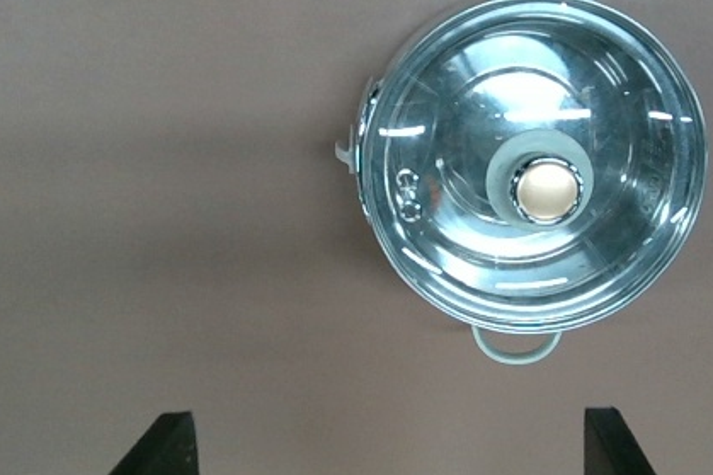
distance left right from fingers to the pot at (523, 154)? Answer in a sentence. My estimate is 6.9cm right.
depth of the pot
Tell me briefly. 41.6cm or so.
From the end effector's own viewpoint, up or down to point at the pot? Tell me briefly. Up.
